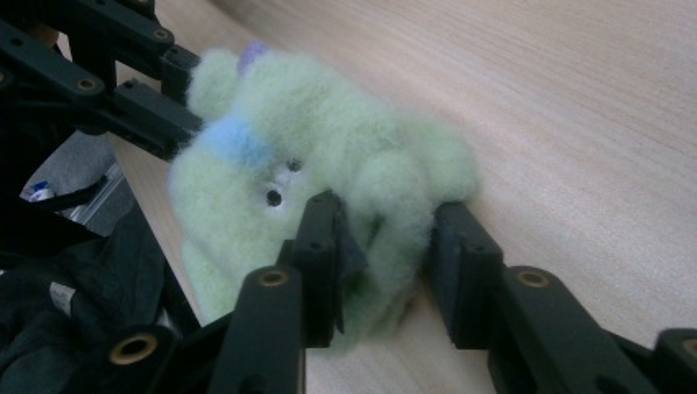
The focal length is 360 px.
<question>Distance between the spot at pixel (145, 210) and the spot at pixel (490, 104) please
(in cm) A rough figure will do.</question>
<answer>Approximately 16 centimeters.</answer>
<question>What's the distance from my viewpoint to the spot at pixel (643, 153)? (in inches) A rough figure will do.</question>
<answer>Somewhere near 4 inches.</answer>
